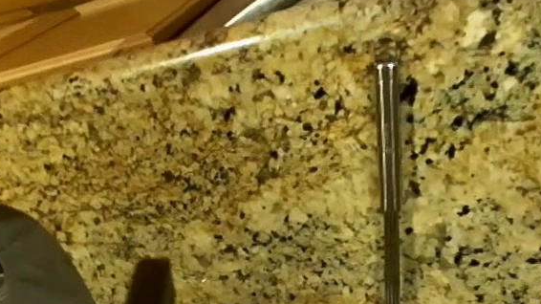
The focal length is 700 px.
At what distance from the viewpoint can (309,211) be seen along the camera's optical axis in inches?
23.45

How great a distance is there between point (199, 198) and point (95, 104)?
12.0cm

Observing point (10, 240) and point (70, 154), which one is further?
point (10, 240)

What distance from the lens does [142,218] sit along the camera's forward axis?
63.7 centimetres

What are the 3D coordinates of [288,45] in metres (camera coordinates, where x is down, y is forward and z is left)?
(-0.079, 0.541, -0.013)

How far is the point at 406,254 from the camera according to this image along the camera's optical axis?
59.2cm

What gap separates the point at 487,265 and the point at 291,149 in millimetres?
188

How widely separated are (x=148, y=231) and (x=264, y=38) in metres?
0.215

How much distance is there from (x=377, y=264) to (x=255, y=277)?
11.2 centimetres

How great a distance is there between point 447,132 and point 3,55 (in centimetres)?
78.2

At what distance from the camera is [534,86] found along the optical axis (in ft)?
1.686

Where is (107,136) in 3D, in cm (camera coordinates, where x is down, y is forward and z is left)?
(-1.3, 61.0, 14.2)

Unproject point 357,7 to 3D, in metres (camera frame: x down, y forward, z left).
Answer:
(-0.102, 0.521, -0.062)

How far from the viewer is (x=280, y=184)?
0.591 meters

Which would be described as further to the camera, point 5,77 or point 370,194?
point 5,77

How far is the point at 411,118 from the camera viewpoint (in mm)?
542

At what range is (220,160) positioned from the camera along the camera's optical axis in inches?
23.42

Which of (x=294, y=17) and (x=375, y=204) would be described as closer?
(x=294, y=17)

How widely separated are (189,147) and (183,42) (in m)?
0.087

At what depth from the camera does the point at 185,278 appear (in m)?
0.656

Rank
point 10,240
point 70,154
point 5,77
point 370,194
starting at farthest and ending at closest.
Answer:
point 10,240 → point 5,77 → point 70,154 → point 370,194

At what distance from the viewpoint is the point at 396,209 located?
556mm

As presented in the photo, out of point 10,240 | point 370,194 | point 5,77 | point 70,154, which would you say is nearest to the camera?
point 370,194
